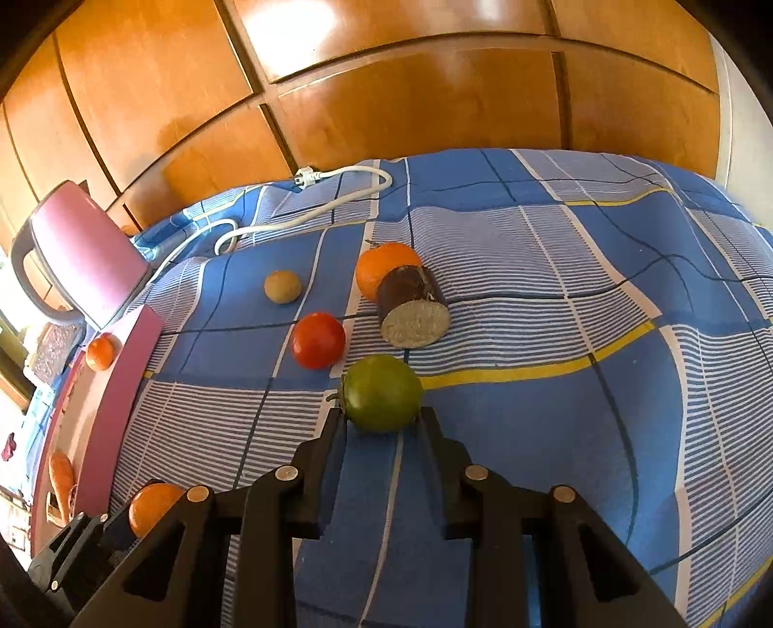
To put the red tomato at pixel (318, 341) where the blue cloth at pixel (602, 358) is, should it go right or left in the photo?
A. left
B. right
B

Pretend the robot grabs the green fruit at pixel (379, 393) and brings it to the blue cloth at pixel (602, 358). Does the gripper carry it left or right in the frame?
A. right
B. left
A

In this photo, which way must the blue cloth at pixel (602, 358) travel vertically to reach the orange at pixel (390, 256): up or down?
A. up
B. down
A

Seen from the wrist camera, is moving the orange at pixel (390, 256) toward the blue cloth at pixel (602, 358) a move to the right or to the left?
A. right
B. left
A

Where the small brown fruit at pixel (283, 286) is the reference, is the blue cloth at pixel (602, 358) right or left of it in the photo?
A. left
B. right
B

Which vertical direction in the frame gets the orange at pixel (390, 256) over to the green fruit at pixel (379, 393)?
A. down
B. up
A

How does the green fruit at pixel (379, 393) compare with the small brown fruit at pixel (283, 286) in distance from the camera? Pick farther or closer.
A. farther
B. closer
B

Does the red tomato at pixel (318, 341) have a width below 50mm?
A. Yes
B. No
A

